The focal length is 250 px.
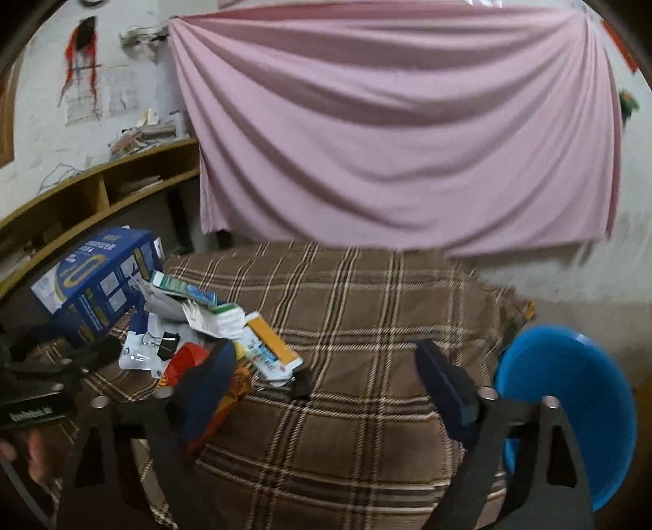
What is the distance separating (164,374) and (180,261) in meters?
0.23

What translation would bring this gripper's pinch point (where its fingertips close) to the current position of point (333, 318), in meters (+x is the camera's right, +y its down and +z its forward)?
(0.008, 0.006, 0.095)

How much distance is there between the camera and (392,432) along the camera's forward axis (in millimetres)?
129

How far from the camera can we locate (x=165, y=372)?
5.59 inches

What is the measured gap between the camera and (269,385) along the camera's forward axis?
17.1 centimetres

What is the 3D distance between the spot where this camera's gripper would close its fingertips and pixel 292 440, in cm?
7.0

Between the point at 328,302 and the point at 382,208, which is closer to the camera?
the point at 328,302

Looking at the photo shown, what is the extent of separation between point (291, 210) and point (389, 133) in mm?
426

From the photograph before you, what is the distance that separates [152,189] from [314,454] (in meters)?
0.88

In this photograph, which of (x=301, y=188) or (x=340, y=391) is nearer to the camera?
(x=340, y=391)

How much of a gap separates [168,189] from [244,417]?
89.8 centimetres

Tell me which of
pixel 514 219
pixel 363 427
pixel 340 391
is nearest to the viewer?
pixel 363 427

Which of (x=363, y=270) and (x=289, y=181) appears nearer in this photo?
(x=363, y=270)

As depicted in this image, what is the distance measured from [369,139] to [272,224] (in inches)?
18.09

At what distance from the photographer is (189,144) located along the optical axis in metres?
0.76

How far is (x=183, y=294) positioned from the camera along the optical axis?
19.3cm

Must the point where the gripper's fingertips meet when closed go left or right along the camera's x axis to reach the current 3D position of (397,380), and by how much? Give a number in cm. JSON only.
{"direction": "right", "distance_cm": 5.4}

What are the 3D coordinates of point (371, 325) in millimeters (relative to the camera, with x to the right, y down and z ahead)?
(41, 46, 209)

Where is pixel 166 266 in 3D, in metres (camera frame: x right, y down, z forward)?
(-0.238, -0.008, 0.327)

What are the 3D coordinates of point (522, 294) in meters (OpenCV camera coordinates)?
(0.940, 0.109, 0.901)

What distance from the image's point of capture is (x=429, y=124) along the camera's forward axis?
0.66m

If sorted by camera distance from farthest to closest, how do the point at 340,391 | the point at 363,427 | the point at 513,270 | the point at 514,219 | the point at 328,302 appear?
the point at 513,270
the point at 514,219
the point at 328,302
the point at 340,391
the point at 363,427

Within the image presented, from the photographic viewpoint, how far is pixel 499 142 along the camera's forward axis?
1.973ft

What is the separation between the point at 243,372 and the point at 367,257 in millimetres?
170

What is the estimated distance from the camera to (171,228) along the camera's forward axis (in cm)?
113.8

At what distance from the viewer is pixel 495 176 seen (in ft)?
2.15

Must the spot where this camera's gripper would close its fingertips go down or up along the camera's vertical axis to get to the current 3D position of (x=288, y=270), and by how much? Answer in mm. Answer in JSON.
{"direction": "up", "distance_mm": 38}
